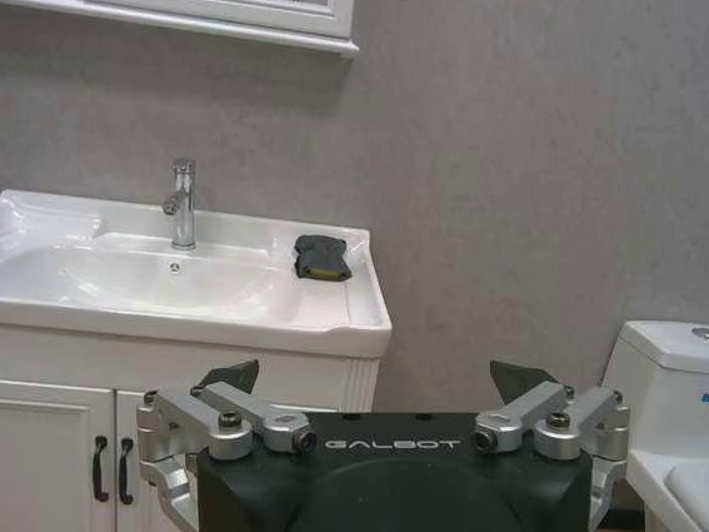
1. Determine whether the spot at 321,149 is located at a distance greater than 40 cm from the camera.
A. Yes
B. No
A. Yes
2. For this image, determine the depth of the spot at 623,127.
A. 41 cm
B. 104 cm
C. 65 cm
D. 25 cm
B. 104 cm
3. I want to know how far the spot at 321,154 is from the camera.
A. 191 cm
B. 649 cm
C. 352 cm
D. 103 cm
D. 103 cm
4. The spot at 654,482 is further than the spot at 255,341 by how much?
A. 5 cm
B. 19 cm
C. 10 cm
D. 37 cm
D. 37 cm
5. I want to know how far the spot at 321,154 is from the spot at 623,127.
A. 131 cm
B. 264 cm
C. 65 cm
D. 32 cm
C. 65 cm
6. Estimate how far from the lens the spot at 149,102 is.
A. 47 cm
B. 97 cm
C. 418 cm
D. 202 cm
B. 97 cm
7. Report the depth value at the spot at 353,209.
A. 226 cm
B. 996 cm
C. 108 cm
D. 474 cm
C. 108 cm
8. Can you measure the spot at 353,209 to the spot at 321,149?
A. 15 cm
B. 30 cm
A. 15 cm
